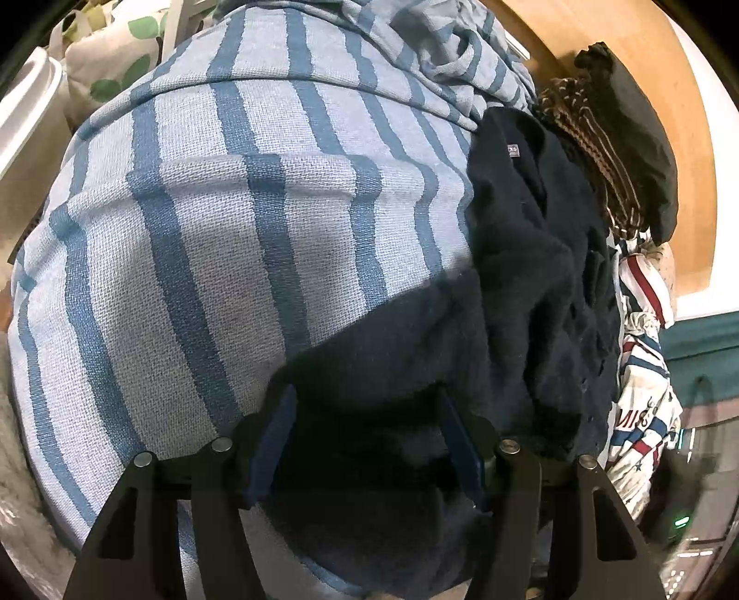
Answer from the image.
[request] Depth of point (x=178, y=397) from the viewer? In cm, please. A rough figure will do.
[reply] It's about 8 centimeters away.
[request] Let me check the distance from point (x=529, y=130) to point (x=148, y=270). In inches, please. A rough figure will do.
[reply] approx 12 inches
